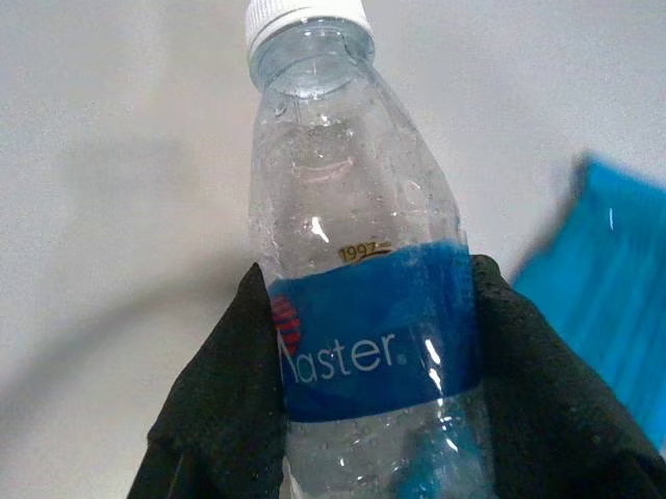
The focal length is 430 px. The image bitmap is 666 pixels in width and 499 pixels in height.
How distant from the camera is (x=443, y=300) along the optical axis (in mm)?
73

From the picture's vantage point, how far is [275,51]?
8.8cm

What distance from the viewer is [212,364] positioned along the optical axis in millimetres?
68

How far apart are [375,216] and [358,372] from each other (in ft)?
0.091

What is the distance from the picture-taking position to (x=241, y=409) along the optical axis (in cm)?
6.4

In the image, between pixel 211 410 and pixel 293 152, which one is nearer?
pixel 211 410

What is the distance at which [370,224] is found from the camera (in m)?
0.077

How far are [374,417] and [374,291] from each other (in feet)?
0.069

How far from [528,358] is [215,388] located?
49 millimetres

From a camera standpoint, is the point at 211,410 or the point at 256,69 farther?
the point at 256,69

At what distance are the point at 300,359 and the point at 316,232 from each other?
2.3 centimetres

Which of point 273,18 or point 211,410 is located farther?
point 273,18

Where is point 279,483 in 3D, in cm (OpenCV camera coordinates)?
(-1.0, 4.2, 7.6)

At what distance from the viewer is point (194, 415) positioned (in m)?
0.061

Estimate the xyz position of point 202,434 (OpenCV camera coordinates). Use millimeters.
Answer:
(-19, 26, 59)

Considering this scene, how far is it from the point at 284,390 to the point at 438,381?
2.7 cm

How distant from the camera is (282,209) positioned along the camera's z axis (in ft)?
0.272

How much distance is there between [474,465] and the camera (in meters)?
0.072

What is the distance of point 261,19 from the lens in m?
0.085

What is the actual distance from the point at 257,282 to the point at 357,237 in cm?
2.4

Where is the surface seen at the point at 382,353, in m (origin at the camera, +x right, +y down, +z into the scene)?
(0.008, 0.017, 0.069)
